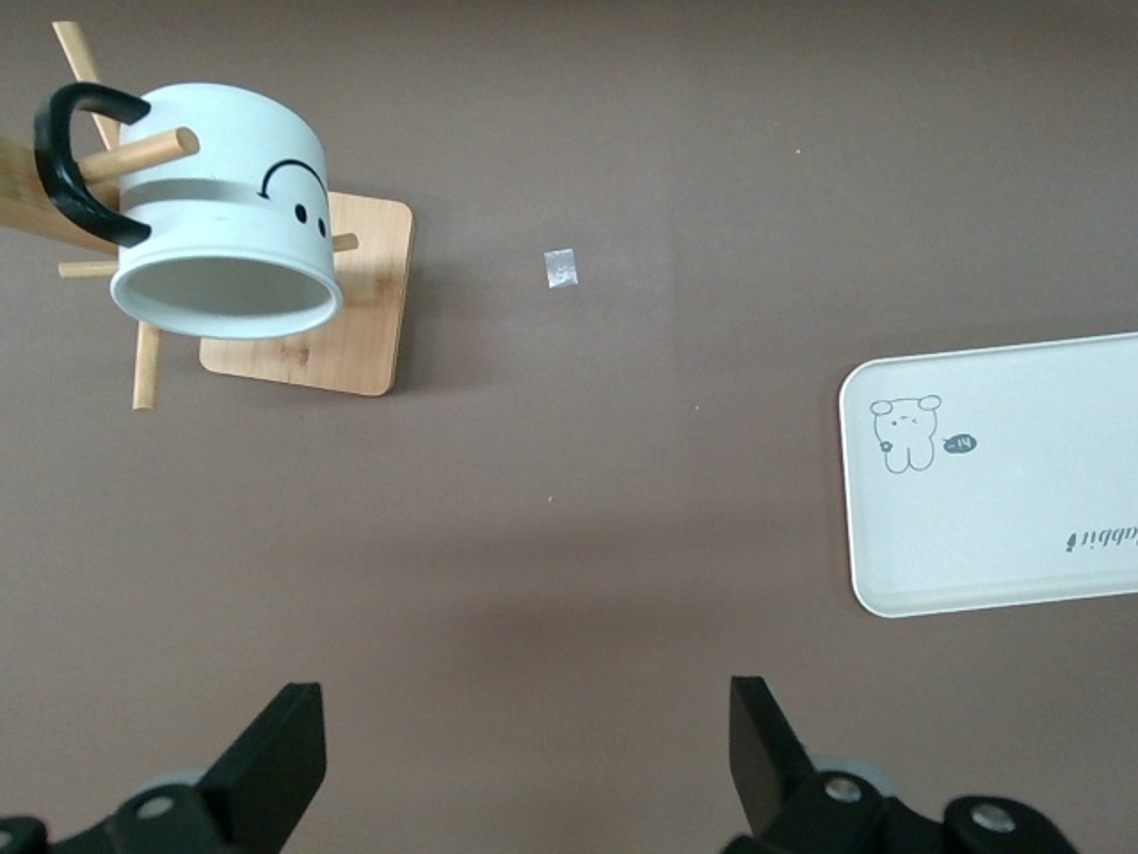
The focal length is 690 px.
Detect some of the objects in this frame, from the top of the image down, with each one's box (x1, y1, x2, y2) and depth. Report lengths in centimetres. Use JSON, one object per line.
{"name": "wooden mug rack", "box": [0, 21, 414, 411], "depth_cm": 56.7}
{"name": "white mug", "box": [36, 82, 343, 340], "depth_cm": 27.9}
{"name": "white tray", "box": [839, 333, 1138, 617], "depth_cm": 57.7}

